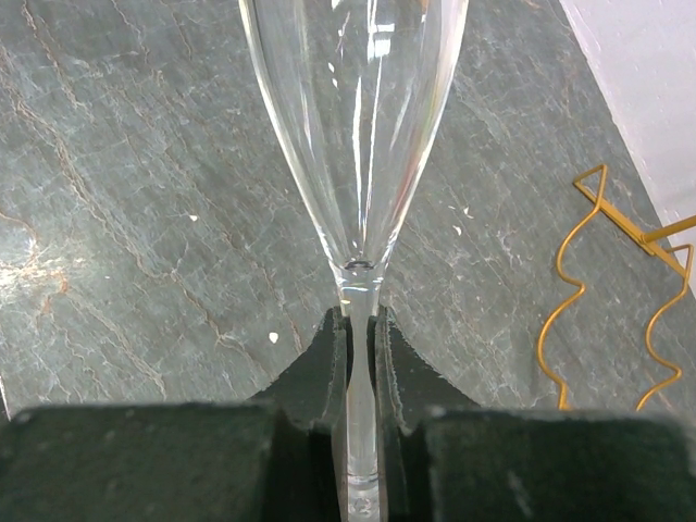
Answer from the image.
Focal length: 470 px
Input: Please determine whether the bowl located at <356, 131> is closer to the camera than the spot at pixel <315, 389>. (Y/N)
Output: N
